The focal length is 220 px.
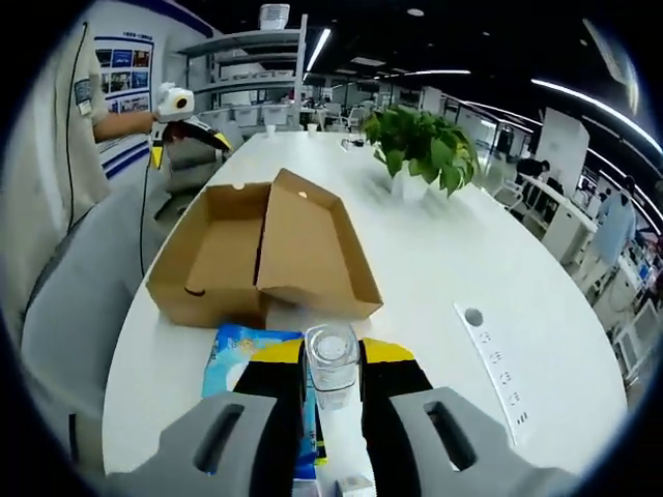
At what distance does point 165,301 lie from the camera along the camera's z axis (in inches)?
8.21

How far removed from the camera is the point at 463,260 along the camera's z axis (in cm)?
42.6

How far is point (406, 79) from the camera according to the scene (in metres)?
4.690

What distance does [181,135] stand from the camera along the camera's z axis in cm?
32.7

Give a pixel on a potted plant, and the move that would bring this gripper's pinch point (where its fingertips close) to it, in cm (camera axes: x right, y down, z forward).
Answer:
(423, 147), offset (22.4, -30.9, 36.6)

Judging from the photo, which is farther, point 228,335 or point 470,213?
point 470,213

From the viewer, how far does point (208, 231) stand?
1.394 ft

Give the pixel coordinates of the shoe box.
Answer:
[260,259]

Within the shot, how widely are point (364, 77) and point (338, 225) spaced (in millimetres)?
6732

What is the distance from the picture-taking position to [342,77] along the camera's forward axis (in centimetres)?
504.3

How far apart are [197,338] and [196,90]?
2535mm

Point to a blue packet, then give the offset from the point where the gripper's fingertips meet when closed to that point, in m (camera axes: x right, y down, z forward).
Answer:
(237, 357), offset (-0.113, 0.066, 0.068)

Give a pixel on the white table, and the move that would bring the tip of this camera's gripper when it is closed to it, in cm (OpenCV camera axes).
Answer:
(435, 280), offset (18.2, 1.1, 24.7)

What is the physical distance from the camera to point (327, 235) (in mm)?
412

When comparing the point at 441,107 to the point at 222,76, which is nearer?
the point at 222,76

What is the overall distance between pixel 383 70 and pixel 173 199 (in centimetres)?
626.8

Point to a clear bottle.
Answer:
(333, 366)

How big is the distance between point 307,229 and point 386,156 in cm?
29.6

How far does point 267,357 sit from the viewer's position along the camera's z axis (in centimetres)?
8.5

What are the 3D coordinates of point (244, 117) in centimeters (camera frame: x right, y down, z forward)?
(-96.1, -140.0, 196.3)

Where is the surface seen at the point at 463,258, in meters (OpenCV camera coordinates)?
(0.298, 0.031, 0.433)

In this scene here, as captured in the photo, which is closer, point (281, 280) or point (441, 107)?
point (281, 280)
